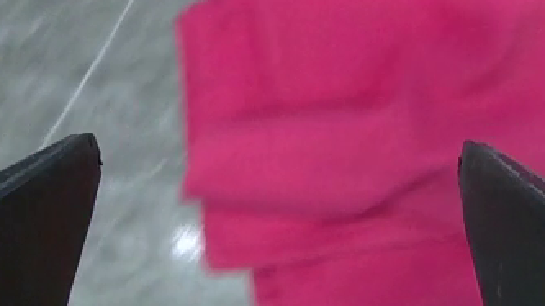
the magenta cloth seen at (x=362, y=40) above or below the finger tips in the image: Above.
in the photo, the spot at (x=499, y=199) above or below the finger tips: Below.
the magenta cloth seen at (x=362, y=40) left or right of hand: Right.
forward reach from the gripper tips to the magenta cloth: 210 mm.
